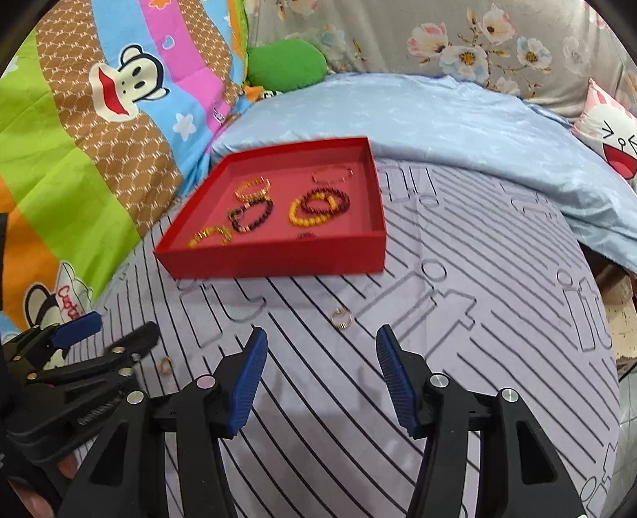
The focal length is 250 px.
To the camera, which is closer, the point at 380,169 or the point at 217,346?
the point at 217,346

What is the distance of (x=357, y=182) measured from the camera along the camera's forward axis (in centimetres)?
34.7

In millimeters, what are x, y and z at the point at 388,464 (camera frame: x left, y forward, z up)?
(-47, 122, -136)

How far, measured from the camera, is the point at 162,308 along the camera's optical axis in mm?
242

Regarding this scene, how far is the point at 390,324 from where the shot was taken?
0.196 metres

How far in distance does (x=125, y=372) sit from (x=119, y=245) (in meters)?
0.328

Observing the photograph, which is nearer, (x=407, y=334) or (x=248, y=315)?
(x=407, y=334)

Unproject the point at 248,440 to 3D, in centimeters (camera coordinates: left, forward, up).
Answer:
(5.2, 14.5, -13.2)

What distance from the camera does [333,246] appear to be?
8.16 inches

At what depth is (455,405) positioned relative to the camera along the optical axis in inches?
2.33

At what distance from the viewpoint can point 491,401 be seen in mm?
62

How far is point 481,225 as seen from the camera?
259 mm

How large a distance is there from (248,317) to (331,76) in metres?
1.099

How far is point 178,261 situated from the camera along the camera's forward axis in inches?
9.43

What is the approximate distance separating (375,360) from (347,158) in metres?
0.317

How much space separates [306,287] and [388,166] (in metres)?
0.253

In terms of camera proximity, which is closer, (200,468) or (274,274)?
(200,468)

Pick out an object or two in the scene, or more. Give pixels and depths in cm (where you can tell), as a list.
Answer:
- light blue pillow (441, 118): 45.5 cm
- pink cushion (613, 138)
- green plush (285, 63): 78.1 cm
- red tray (278, 256): 22.1 cm
